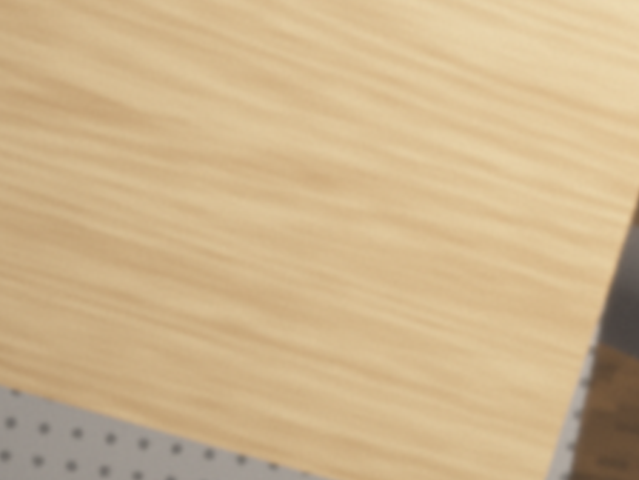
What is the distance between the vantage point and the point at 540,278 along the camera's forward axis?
0.57 m

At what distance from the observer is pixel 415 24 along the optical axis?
553 mm

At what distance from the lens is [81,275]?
1.767ft

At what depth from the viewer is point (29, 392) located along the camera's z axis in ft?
1.77

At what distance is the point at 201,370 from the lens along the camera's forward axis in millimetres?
551

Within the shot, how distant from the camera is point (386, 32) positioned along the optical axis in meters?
0.55

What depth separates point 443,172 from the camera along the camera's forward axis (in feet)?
1.84
